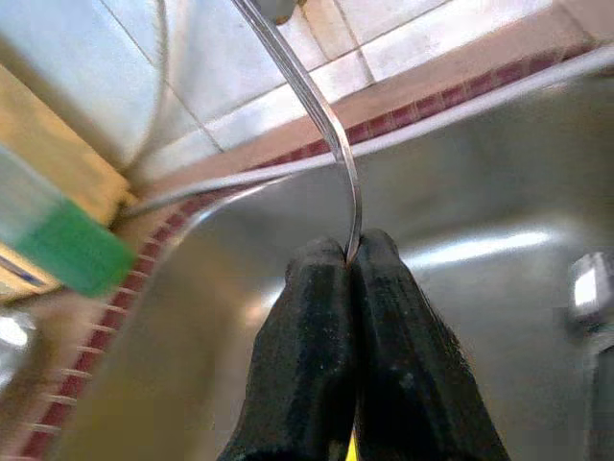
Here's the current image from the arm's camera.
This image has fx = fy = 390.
Of the pair the point at column 271, row 163 and the point at column 586, row 228, the one farther out is the point at column 271, row 163.
Of the pair the point at column 176, row 17 and the point at column 442, row 162, the one farther out is the point at column 176, row 17.
Looking through the camera, the point at column 65, row 30 is about 373 millimetres away.
The distance of the point at column 271, row 163 from the point at column 65, row 30 is about 241 millimetres.
The direct distance between the point at column 442, row 162 and the point at column 176, row 17 works out to 267 millimetres.
